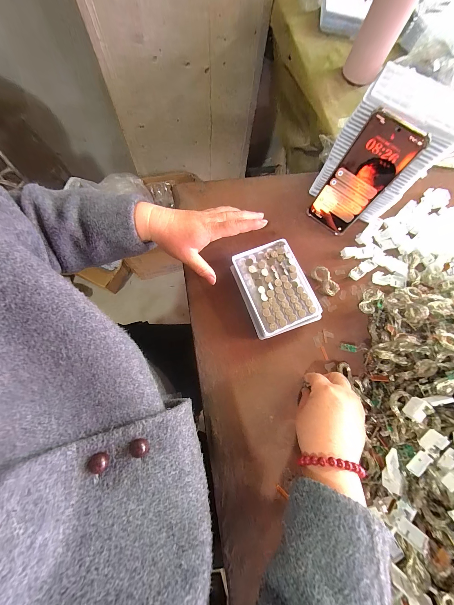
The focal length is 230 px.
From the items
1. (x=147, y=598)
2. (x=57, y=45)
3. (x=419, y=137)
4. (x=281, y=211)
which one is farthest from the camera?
(x=57, y=45)

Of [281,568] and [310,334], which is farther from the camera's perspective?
[310,334]

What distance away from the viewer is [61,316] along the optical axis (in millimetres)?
177

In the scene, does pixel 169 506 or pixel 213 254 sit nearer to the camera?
pixel 169 506

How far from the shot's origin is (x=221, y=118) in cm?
79.4

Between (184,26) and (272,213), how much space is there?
58.9cm

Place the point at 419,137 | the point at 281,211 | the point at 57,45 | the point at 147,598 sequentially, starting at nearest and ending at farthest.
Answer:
the point at 147,598 < the point at 419,137 < the point at 281,211 < the point at 57,45

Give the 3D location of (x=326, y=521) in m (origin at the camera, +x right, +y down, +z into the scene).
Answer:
(0.082, 0.181, 0.187)

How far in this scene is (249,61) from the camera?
0.685 m

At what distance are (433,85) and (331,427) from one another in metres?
0.458

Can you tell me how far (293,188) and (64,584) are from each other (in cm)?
55.3

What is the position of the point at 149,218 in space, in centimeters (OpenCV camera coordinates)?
(-9.8, -10.6, 28.7)

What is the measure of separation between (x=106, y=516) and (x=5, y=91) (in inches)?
50.35

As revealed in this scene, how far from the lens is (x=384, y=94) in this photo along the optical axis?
29.0 cm

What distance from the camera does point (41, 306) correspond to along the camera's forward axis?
6.74 inches

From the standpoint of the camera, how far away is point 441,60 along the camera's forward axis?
0.454 meters

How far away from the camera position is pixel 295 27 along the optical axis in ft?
1.764

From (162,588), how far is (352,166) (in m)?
0.500

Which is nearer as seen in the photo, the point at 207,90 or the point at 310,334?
the point at 310,334

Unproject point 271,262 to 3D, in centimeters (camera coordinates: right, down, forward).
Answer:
(6.8, -6.2, 35.0)

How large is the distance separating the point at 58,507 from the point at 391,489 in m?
0.361

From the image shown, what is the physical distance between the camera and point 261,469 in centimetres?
30.4

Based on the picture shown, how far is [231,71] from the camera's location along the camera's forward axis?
695 millimetres
